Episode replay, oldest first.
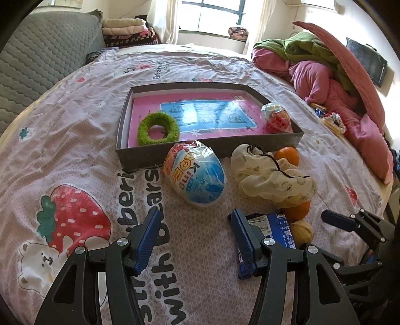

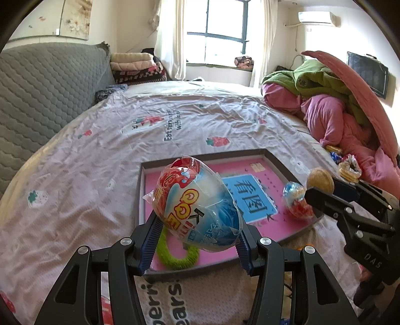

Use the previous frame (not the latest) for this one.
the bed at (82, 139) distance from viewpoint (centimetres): 20.6
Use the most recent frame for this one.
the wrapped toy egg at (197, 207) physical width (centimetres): 4.4
